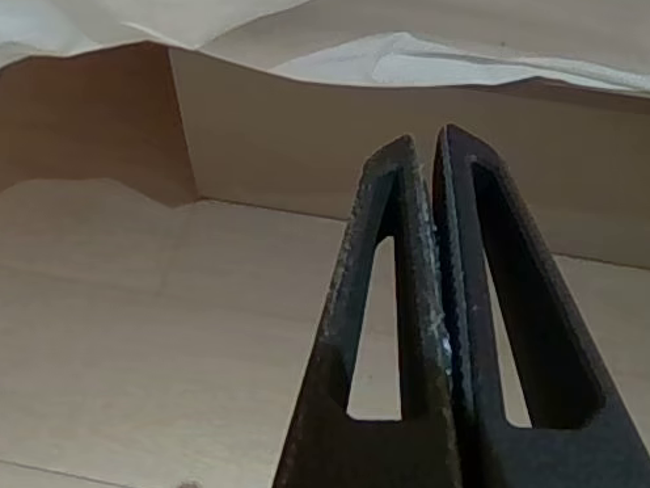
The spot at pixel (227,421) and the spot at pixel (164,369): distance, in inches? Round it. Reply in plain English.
Measured point to point, the spot at pixel (227,421) and the spot at pixel (164,369) are 3in apart.
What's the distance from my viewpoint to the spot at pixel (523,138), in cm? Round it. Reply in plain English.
The distance between the lens and the spot at pixel (523,138) is 76cm.
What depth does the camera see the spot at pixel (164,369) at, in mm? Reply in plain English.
The camera sees the spot at pixel (164,369) at a depth of 826mm.
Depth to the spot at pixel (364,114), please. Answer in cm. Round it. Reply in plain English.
From the lens, the spot at pixel (364,114) is about 78cm away.
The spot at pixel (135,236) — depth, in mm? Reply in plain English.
Along the camera's viewing axis, the spot at pixel (135,236) is 920mm out.
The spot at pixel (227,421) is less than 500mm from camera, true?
Nope
